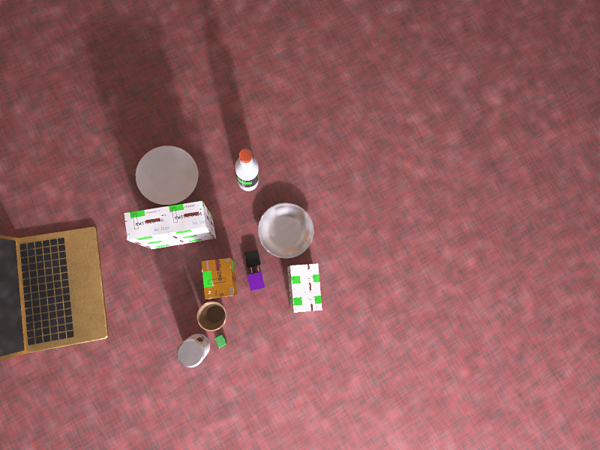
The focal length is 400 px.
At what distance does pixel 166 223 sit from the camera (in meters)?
0.90

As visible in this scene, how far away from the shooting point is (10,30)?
3.776ft

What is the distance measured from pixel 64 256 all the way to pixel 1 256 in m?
0.13

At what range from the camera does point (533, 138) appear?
1.27 m

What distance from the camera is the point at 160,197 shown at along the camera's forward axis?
3.640ft

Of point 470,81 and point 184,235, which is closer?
point 184,235

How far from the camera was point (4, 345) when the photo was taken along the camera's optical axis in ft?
3.09

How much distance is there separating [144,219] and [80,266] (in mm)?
309

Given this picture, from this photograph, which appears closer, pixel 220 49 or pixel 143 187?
pixel 143 187

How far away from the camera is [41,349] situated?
102.0 centimetres

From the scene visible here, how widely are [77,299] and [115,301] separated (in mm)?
92

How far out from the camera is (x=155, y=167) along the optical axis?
3.705 ft

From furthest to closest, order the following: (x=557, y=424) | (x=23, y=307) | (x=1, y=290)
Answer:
(x=557, y=424) > (x=23, y=307) > (x=1, y=290)

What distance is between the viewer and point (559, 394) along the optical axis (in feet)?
3.79

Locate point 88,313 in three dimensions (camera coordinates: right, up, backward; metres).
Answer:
(-0.556, -0.231, -1.044)

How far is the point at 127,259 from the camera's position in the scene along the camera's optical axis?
3.567 feet

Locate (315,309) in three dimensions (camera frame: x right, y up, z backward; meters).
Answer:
(0.039, -0.216, -1.020)

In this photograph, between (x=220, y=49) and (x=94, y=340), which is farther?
(x=220, y=49)

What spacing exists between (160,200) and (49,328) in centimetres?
43.1

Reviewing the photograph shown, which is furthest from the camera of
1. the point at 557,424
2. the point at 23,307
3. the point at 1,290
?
the point at 557,424

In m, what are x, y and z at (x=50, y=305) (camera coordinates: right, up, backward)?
(-0.650, -0.210, -1.037)

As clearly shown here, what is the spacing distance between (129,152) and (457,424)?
1.20m

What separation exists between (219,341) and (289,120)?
0.67m
